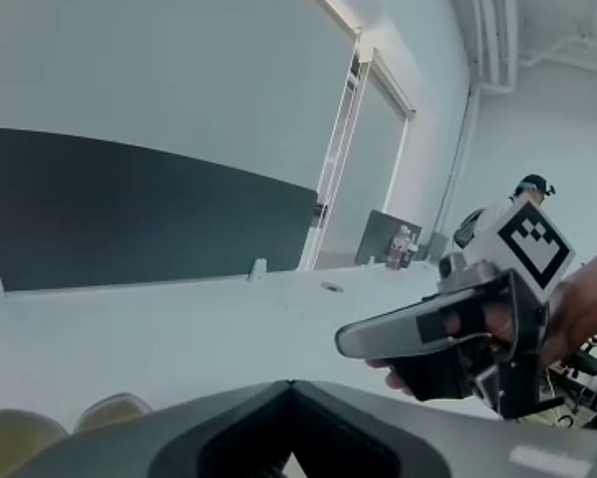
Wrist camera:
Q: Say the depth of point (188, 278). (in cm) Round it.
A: ~49 centimetres
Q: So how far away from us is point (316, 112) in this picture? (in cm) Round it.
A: ~89 centimetres
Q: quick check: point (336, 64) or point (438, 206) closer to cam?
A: point (336, 64)
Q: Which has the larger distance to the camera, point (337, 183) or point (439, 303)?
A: point (337, 183)
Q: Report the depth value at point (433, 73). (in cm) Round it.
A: ~139 centimetres
